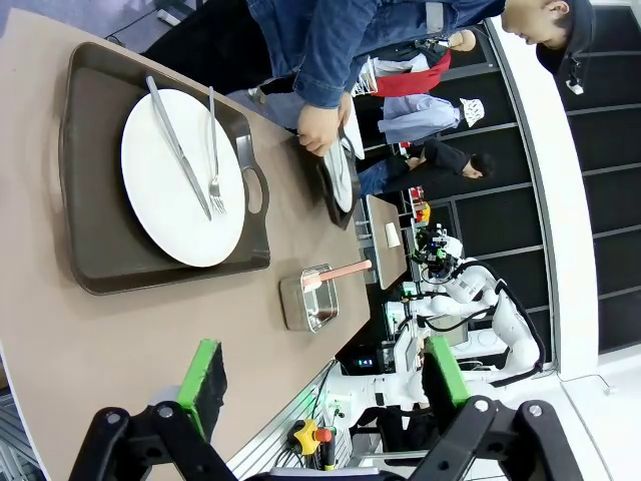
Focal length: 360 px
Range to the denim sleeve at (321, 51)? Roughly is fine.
57 cm
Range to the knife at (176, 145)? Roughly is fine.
46 cm
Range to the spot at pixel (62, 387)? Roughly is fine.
27 cm
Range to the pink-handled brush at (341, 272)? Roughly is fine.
77 cm
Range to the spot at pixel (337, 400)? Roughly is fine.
113 cm
